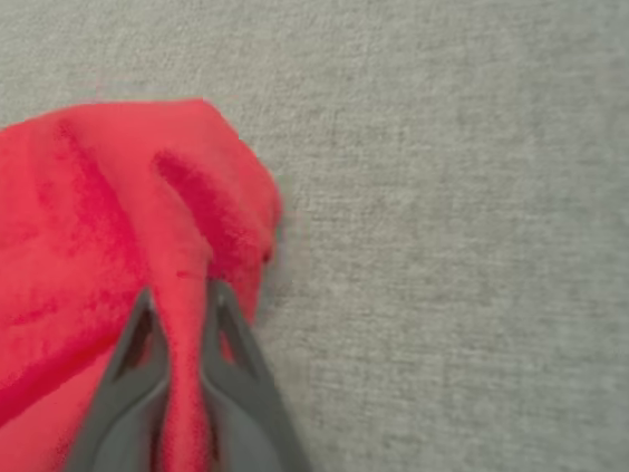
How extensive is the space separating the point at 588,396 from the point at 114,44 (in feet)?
0.530

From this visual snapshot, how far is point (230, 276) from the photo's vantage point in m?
0.109

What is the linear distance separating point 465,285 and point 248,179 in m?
0.048

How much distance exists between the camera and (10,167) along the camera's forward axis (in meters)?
0.137

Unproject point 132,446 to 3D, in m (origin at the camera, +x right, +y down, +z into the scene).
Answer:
(-0.022, 0.027, 0.066)

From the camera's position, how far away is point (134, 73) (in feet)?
0.542

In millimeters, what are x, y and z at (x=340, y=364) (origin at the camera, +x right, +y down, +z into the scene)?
(4, 23, 103)

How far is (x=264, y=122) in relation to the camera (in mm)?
143

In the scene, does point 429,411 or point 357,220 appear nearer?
point 429,411

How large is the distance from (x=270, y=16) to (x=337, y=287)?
95mm

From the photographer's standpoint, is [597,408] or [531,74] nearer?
[597,408]

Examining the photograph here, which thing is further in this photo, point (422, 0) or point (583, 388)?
point (422, 0)

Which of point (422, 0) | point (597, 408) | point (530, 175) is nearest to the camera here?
point (597, 408)

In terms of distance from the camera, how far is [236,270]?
0.363 ft

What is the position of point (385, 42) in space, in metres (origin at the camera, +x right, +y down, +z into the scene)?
(0.017, -0.050, 0.154)

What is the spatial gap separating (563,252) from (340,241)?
1.50 inches

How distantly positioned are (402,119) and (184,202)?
5.6 cm

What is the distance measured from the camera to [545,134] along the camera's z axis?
0.124m

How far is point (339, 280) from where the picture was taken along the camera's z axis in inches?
4.48

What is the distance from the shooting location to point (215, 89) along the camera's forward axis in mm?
153

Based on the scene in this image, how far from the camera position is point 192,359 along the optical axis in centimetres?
8.5

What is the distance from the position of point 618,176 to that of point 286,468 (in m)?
0.083

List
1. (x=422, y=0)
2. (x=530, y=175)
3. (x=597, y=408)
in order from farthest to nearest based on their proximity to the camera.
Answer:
(x=422, y=0), (x=530, y=175), (x=597, y=408)
